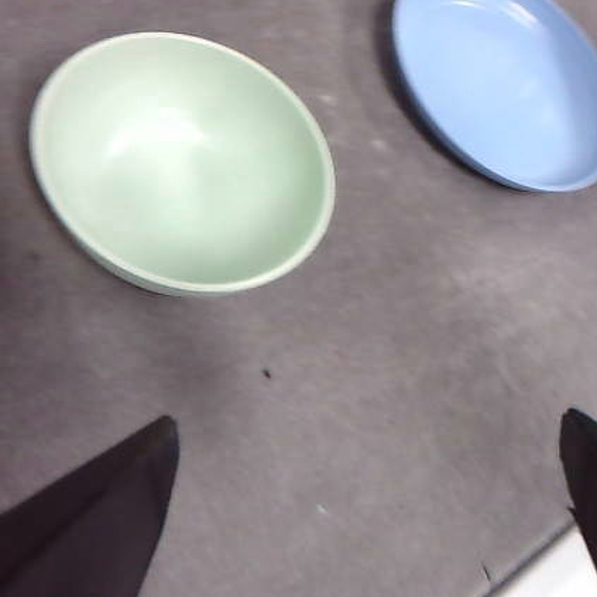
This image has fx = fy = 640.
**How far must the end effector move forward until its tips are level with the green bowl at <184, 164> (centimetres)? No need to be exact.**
25 cm

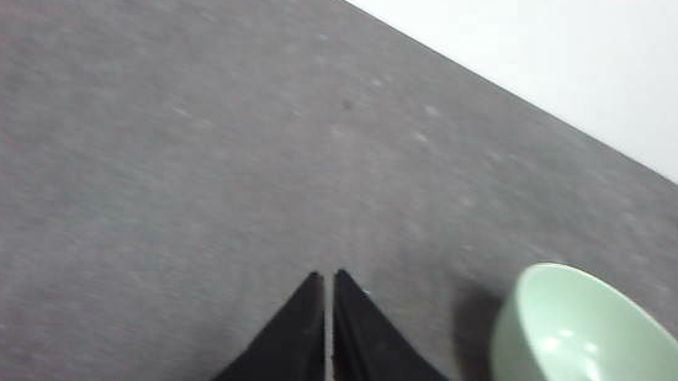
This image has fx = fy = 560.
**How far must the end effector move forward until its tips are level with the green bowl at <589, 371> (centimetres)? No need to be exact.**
16 cm

